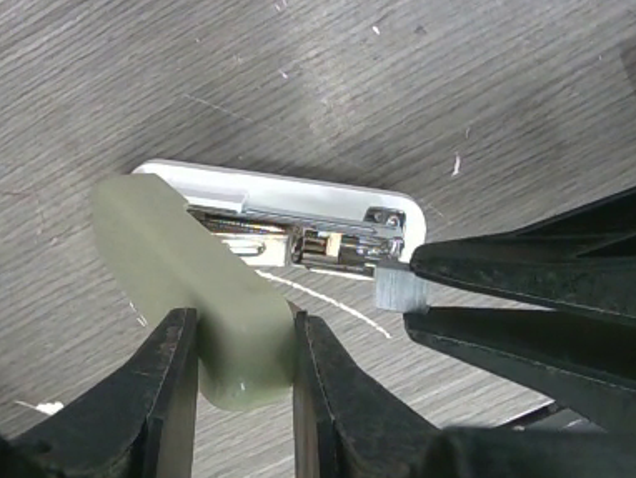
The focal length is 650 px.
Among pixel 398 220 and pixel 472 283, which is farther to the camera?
pixel 398 220

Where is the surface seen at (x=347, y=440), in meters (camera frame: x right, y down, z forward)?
(0.003, 0.023, 0.076)

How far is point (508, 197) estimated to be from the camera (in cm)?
25.3

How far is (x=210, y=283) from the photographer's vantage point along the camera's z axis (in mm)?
147

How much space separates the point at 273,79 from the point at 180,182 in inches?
1.92

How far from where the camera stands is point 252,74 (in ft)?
0.746

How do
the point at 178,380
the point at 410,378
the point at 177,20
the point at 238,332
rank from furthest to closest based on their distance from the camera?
the point at 410,378 > the point at 177,20 > the point at 238,332 > the point at 178,380

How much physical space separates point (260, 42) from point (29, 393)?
0.169 meters

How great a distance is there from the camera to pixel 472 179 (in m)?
0.249

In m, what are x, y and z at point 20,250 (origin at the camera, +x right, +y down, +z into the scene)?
(-0.113, 0.004, 0.239)

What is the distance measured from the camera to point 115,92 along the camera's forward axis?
0.224 m

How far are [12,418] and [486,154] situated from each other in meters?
0.219

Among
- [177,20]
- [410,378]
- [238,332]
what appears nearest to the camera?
[238,332]

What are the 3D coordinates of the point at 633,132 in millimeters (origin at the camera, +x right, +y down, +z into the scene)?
(114, -39, 249)

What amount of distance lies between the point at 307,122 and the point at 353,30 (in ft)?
0.114

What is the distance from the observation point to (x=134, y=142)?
0.230 m

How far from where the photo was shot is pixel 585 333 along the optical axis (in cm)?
16.6

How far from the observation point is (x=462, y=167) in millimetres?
247

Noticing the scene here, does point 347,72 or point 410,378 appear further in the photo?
point 410,378

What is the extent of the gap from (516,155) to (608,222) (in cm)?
7.8

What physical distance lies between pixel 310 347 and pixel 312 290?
0.463 ft

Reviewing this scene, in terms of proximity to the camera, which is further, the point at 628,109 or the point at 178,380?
the point at 628,109

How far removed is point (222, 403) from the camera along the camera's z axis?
0.136 m
